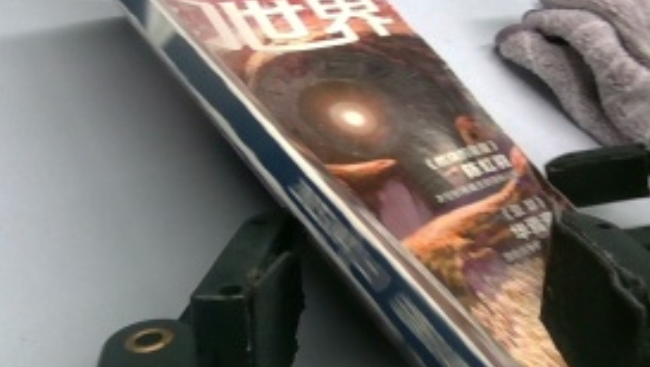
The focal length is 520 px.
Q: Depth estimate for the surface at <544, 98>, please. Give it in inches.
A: 11.3 in
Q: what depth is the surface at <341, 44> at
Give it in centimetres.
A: 25.4 cm
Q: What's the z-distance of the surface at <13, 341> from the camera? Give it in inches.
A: 5.4 in
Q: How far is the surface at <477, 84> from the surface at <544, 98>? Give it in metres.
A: 0.042 m
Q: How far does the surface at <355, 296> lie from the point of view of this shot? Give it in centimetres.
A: 16.4 cm
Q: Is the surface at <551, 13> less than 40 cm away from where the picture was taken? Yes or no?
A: yes
